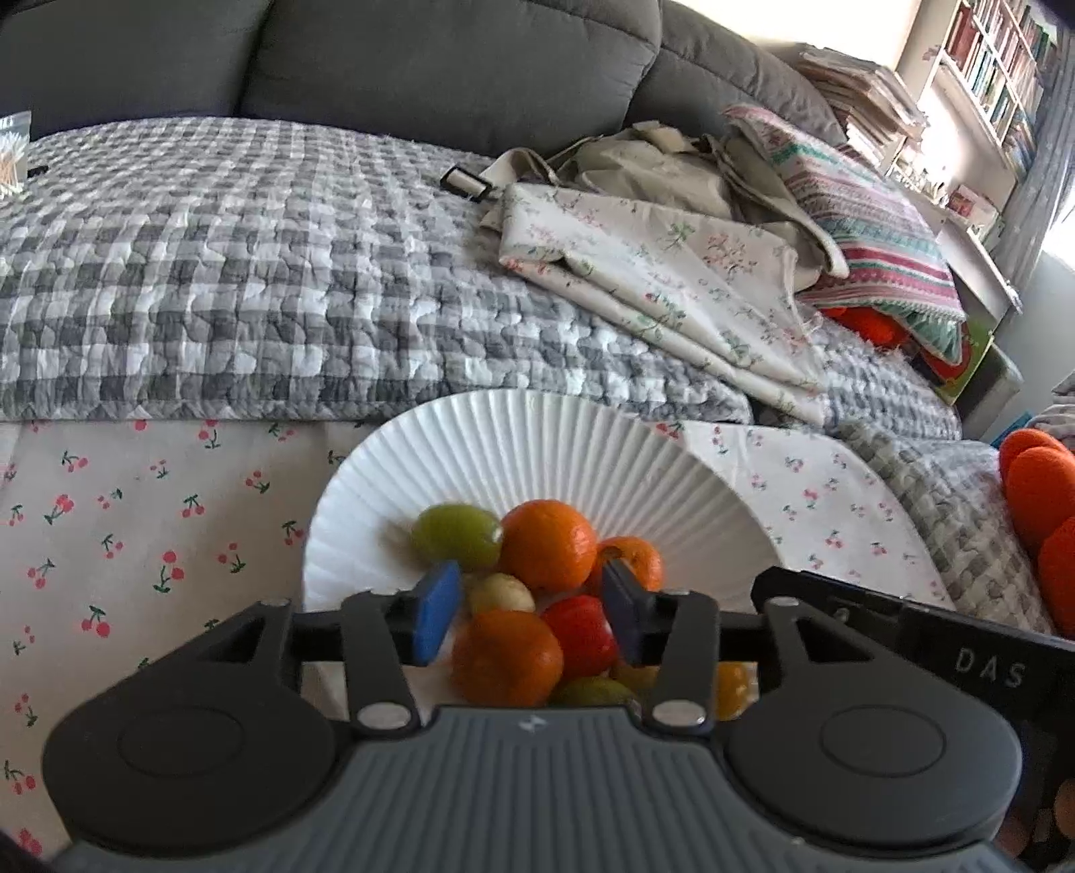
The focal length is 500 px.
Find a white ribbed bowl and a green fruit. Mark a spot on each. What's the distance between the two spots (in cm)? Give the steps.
White ribbed bowl: pixel (494, 450), depth ≈ 23.7 cm
Green fruit: pixel (449, 532), depth ≈ 18.7 cm
Difference across the image ≈ 3.4 cm
Depth difference = 23.7 - 18.7 = 5.0 cm
Straight-line distance = sqrt(difference across the image^2 + depth difference^2) = sqrt(3.4^2 + 5.0^2) = 6.0 cm
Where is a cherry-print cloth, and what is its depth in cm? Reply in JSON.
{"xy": [140, 532], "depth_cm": 16.7}
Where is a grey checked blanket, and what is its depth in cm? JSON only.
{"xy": [207, 268], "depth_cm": 21.8}
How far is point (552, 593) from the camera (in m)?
0.197
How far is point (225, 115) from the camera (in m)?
0.488
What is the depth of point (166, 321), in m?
0.201
